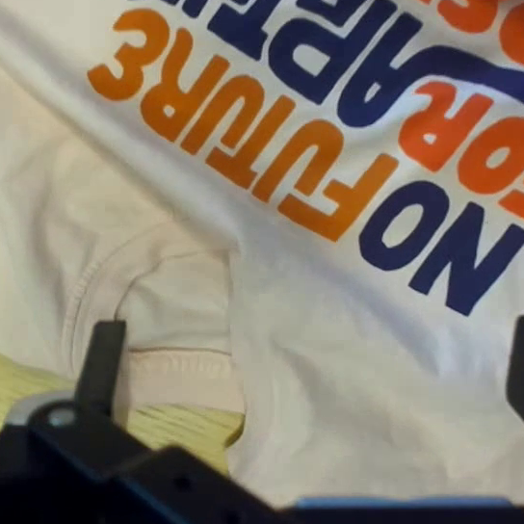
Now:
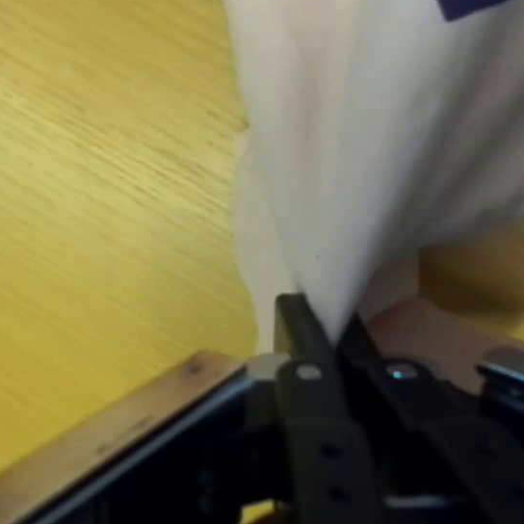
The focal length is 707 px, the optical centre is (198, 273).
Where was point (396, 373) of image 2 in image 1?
on the gripper
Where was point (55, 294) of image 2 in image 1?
out of view
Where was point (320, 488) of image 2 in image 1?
on the gripper
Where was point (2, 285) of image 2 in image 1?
out of view
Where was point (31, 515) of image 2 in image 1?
on the gripper
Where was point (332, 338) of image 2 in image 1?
on the gripper
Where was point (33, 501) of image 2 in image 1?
on the gripper
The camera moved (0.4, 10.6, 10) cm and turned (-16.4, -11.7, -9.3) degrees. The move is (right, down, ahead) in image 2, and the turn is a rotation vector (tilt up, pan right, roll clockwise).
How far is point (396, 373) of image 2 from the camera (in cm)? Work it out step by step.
In image 1: it moves with the camera, so can't triangulate
Depth by eye ≈ 12.8 cm
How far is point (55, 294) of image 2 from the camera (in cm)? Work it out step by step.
In image 1: out of view, so can't triangulate
Depth by eye ≈ 33.6 cm
